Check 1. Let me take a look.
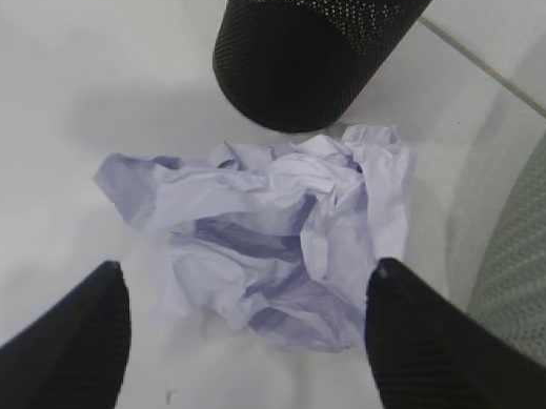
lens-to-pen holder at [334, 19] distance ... 7.3 in
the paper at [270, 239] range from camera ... 7.9 in
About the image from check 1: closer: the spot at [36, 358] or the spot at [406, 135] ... The spot at [36, 358]
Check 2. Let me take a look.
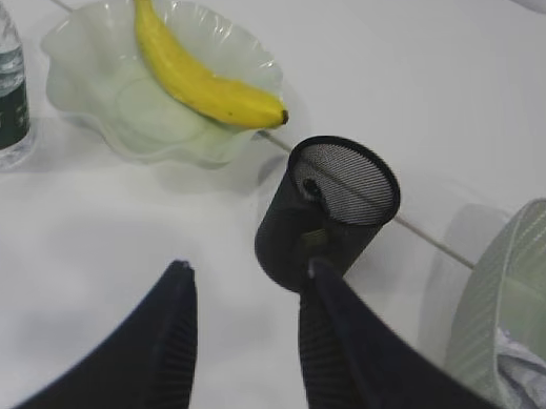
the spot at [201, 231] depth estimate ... 16.8 in
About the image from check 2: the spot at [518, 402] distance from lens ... 14.7 in
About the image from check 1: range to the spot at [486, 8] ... 13.3 in
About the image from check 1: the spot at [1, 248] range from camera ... 8.1 in
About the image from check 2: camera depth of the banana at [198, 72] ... 19.3 in
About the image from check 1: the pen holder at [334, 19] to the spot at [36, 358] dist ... 6.0 in
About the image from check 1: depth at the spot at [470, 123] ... 11.6 in
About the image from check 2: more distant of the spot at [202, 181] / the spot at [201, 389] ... The spot at [202, 181]
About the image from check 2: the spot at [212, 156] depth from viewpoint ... 18.2 in
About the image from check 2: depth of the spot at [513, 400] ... 14.7 in
